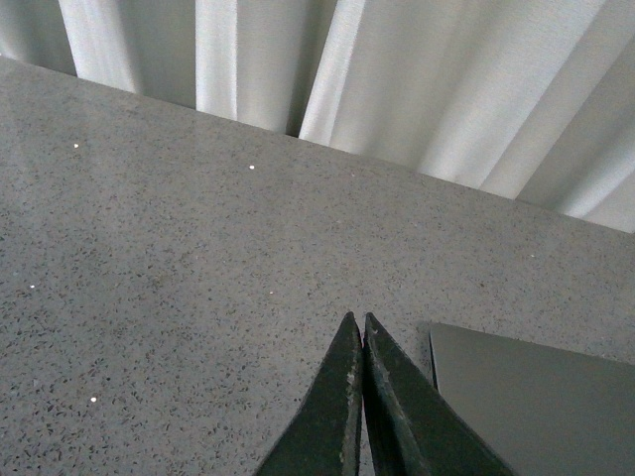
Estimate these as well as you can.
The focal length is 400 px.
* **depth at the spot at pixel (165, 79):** 46.4 centimeters
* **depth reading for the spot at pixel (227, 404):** 23.7 centimeters
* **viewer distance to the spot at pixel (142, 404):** 22.6 centimeters
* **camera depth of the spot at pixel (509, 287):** 37.5 centimeters
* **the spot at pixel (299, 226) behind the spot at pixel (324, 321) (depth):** 7.0 centimeters
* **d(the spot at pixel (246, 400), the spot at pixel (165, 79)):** 38.9 centimeters
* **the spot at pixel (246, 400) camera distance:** 24.1 centimeters
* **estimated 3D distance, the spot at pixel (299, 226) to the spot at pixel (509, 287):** 20.8 centimeters
